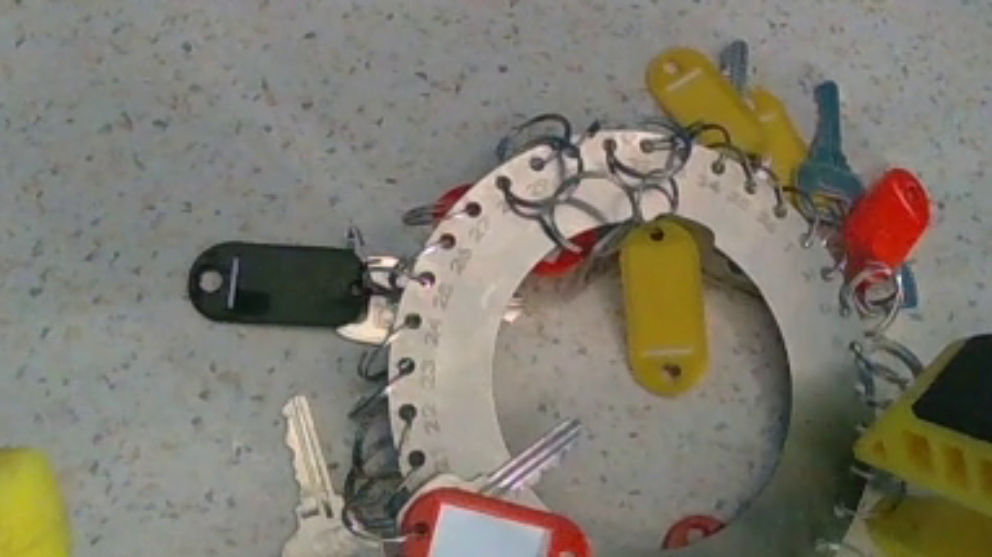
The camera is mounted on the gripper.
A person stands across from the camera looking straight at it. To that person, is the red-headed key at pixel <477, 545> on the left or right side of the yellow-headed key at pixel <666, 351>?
right

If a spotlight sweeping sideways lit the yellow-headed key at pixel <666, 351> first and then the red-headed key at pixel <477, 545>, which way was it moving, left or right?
left

